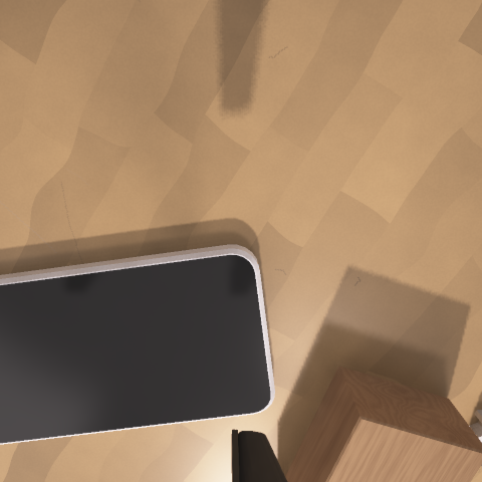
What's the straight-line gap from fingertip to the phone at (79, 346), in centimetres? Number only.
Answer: 5.7
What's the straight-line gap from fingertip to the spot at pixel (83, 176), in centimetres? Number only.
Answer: 9.1
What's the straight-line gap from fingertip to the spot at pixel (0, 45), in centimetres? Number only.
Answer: 13.2
